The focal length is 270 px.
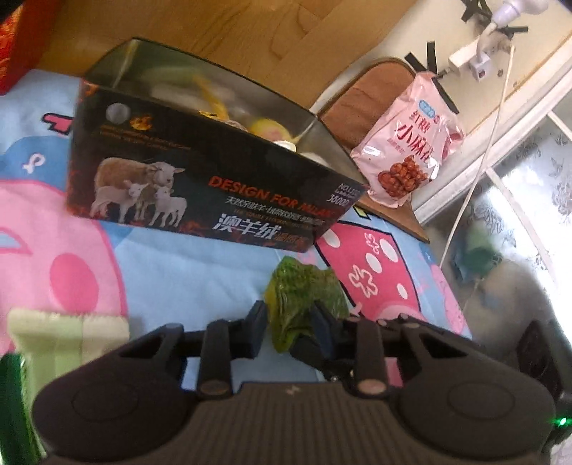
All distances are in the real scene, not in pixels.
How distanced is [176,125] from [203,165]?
2.8cm

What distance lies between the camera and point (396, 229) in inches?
17.14

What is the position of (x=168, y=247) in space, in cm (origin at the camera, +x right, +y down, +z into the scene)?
(-7.7, 0.1, 15.3)

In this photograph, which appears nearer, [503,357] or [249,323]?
[249,323]

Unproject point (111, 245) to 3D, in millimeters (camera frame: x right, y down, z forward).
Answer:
(-104, 0, 127)

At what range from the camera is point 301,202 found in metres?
0.178

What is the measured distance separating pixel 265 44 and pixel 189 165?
265 mm

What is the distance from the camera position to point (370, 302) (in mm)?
255

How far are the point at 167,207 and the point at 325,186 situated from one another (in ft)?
0.330

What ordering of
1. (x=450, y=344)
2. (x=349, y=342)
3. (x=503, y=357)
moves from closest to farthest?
(x=450, y=344) → (x=349, y=342) → (x=503, y=357)

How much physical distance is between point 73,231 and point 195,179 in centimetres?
8.0

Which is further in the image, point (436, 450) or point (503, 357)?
point (503, 357)

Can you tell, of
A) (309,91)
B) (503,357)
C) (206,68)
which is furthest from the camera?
(503,357)

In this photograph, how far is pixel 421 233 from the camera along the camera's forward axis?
524mm

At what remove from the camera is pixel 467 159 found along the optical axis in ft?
1.824

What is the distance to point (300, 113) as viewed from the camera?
0.818 feet

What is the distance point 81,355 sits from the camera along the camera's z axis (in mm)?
85

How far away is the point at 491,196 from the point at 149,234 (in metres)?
0.719

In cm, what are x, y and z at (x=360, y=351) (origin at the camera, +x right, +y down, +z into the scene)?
(2.1, 3.3, 7.6)

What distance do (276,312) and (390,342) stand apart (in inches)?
3.14

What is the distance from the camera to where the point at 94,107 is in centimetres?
8.0

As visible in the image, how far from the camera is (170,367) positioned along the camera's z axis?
0.228ft
